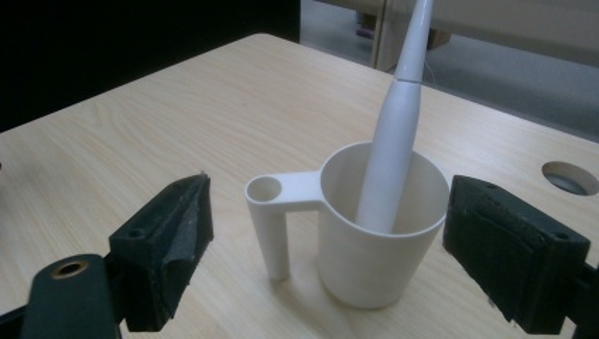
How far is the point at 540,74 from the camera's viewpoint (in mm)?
1891

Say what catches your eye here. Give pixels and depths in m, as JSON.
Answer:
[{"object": "white cup", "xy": [377, 238], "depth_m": 0.151}, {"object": "electric toothbrush", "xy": [396, 119], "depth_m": 0.173}]

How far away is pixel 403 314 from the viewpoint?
0.718 ft

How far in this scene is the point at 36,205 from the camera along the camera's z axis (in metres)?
0.297

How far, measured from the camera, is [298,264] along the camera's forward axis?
0.248 meters

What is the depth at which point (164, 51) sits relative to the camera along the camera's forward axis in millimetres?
1001

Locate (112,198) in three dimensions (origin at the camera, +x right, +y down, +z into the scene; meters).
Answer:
(-0.185, 0.029, 0.302)

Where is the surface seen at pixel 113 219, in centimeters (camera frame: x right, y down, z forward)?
(-17.2, 4.7, 28.4)

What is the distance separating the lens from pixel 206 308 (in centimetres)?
22.4

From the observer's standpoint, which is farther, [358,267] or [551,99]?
[551,99]

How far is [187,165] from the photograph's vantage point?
1.098 feet

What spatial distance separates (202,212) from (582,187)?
40.5 cm

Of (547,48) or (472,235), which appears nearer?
(472,235)

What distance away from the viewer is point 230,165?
0.334 meters

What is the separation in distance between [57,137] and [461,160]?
47.7 cm

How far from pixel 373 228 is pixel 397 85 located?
0.087m

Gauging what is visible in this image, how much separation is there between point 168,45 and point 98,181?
832mm

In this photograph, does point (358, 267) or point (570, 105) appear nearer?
point (358, 267)
